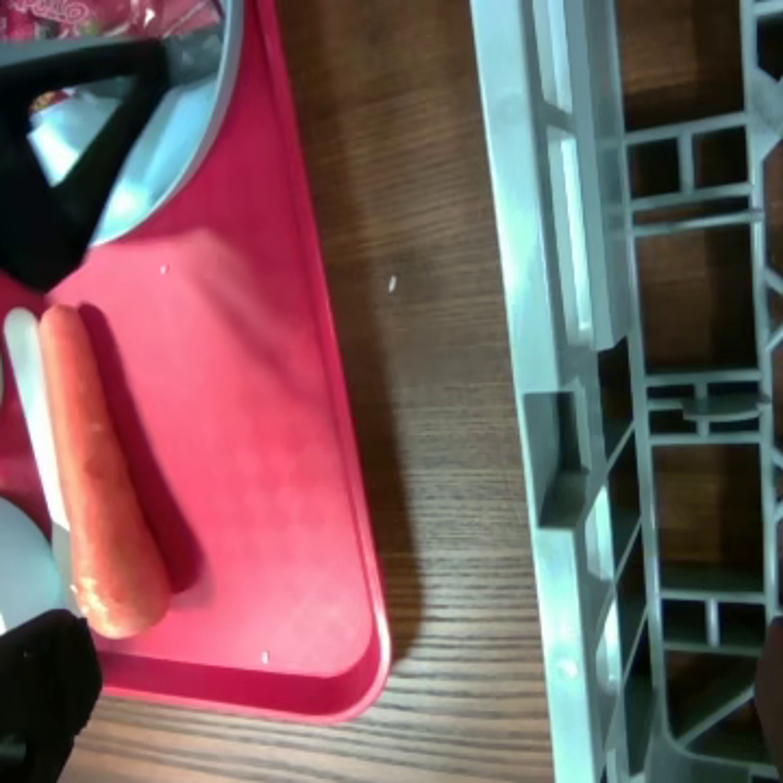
If the robot kept only the left half of the image, would the part of the red tray at (201, 294) still be visible?
Answer: Yes
Would a small pan to the right move the red tray at (201, 294) closer to the edge of the picture?
Answer: Yes
